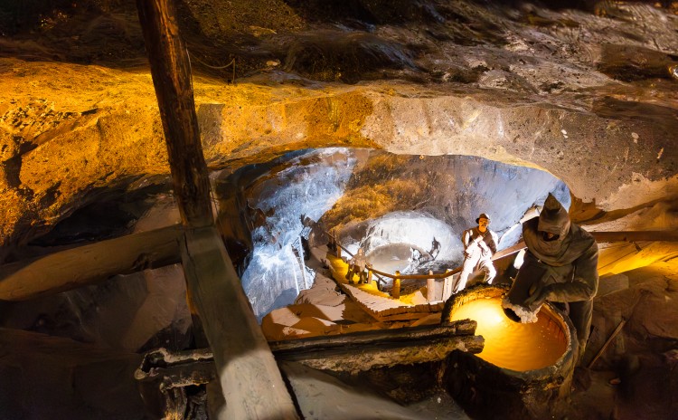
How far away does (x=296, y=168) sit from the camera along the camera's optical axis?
1209 centimetres

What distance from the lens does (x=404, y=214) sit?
16.3m

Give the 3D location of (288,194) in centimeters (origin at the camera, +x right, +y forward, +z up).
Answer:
(-182, 1290, 57)

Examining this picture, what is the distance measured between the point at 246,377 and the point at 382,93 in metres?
4.15

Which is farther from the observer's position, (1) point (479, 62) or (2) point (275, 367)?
(1) point (479, 62)

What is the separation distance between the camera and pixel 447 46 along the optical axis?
8.99 feet

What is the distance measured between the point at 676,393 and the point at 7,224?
7284mm

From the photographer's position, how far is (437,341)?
101 inches

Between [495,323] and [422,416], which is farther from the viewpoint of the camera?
[495,323]

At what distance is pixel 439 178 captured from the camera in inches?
597

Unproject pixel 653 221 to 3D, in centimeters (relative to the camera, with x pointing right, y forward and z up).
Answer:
(520, 589, -19)

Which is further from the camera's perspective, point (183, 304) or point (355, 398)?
point (183, 304)

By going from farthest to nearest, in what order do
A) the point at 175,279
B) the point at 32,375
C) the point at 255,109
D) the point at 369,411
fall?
the point at 175,279 > the point at 255,109 > the point at 32,375 > the point at 369,411

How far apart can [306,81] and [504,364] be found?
351 centimetres

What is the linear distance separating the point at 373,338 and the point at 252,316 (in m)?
0.90

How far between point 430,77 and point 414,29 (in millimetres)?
1225

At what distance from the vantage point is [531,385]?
2545mm

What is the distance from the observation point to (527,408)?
2.57 m

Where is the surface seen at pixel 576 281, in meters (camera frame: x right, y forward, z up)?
(2.07, 3.10, -0.62)

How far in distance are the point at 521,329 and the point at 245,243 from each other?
7280mm

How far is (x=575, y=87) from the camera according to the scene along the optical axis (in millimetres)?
3396

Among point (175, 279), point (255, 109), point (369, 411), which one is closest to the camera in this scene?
point (369, 411)

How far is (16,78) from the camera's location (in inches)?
118
